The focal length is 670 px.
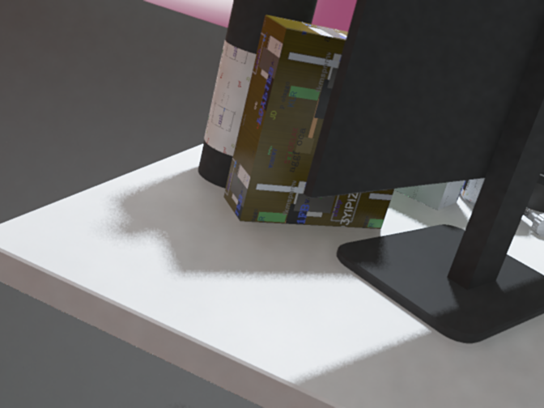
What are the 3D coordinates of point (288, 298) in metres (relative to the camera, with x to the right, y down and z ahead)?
(0.014, 0.080, 0.569)

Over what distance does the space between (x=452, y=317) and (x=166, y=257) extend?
256mm

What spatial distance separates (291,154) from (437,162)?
0.17 metres

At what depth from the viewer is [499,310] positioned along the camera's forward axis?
61.8cm

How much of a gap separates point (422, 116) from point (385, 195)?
0.776ft

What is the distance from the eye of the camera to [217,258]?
1.980ft

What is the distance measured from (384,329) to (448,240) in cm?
22.8

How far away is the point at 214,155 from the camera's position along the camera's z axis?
0.75 m

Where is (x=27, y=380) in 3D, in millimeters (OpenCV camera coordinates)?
(-469, 341, 1310)

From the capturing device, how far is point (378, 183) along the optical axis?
0.51 metres

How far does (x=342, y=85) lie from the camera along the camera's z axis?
43.5 centimetres

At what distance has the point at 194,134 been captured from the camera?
2.92 meters

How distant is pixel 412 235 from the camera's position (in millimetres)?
736

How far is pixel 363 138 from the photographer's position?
0.47 m

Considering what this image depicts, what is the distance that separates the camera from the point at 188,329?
19.45 inches

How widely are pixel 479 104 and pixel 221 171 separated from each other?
308mm

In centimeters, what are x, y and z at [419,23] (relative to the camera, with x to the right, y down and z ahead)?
(10.2, -12.5, 45.7)
